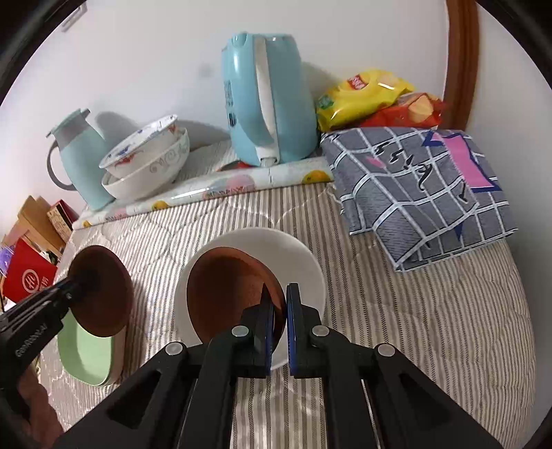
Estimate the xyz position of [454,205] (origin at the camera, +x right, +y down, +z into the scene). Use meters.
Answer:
(0.216, -0.038, 0.196)

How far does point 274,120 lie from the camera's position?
0.25 metres

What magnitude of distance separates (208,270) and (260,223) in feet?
0.50

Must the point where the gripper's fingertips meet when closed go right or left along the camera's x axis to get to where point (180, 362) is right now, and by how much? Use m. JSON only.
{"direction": "left", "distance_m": 0.035}

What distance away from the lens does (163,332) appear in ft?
0.65

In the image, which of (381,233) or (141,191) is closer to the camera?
(381,233)

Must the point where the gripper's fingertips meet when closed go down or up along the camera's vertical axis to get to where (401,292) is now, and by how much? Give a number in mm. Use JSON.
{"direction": "down", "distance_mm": 21}

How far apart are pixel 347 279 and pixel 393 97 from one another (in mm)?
286

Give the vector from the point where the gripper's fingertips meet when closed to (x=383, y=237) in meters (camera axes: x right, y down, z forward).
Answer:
(0.094, -0.035, 0.052)

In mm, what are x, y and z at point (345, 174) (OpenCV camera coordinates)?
(70, -67, 218)

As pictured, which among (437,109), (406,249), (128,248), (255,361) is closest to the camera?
(255,361)

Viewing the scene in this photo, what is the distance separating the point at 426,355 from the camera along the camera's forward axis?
0.14 meters

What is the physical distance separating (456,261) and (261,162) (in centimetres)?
29.7

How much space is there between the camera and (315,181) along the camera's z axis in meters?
0.28

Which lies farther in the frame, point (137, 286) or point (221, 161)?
point (221, 161)

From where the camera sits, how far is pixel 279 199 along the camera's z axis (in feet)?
0.94

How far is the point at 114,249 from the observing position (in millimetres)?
287

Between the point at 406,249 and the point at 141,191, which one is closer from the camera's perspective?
the point at 406,249

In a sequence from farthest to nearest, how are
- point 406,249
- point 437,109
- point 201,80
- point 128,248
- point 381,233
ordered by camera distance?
point 201,80
point 128,248
point 437,109
point 381,233
point 406,249

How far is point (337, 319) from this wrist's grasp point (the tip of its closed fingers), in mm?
88

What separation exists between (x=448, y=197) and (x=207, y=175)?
353 millimetres

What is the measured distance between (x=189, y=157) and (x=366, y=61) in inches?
16.48

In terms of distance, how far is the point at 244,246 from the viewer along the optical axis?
0.626 feet

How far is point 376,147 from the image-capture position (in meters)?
0.23

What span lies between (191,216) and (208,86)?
0.875 feet

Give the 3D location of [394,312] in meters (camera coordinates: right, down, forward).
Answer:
(0.112, 0.075, 0.177)

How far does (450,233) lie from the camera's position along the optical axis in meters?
0.20
